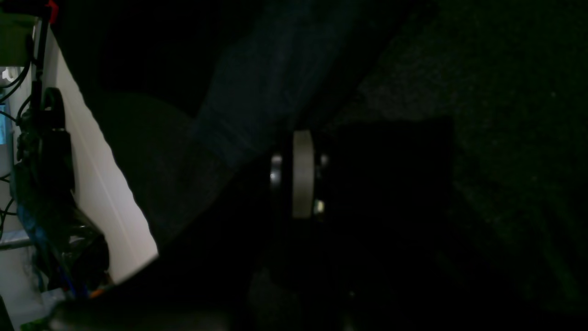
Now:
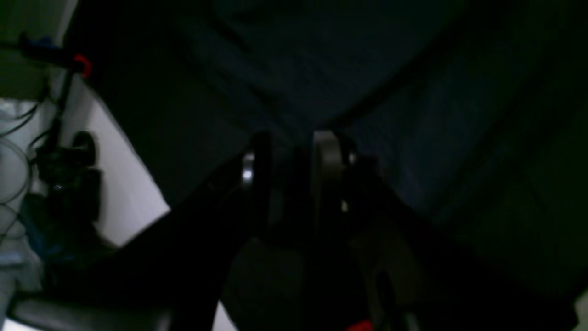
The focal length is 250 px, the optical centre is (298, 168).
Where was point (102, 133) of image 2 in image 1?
[64, 89]
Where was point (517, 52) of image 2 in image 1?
out of view
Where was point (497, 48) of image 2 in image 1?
out of view
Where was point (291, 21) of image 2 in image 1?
out of view
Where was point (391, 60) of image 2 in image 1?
out of view
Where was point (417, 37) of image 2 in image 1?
out of view
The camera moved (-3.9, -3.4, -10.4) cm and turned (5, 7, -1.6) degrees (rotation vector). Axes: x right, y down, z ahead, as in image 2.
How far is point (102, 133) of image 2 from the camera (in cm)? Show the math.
In image 1: (64, 89)
Lens distortion: small
Corrected for the turn = (64, 89) rotated by (-5, -7, 1.6) degrees = (9, 96)
Parallax in x = 9 - 102 = -93 px
Pixels from centre = 9 - 298 = -289 px
Depth = (focal length * move right - pixels from centre * move ahead) / parallax = (250 * (-3.9) - (-289) * (-10.4)) / (-93) = (-975 - 3005.6) / (-93) = -3980.6 / (-93) = 42.8 cm
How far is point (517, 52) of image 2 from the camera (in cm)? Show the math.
In image 1: out of view, so can't triangulate
Depth by eye ~ 14.4 cm
